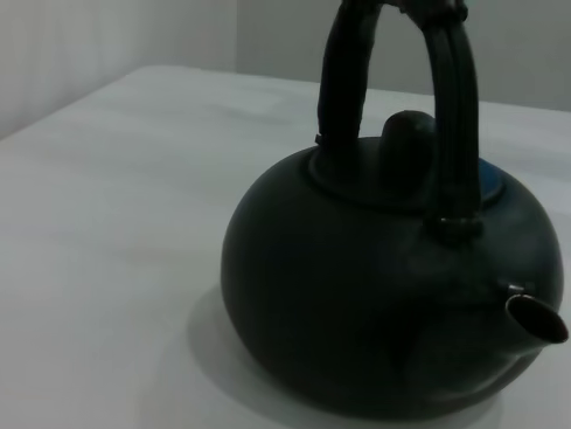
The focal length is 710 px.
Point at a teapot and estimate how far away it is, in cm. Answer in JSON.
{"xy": [376, 304], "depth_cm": 23.7}
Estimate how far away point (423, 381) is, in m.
0.238
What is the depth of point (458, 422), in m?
0.282
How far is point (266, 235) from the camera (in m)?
0.267
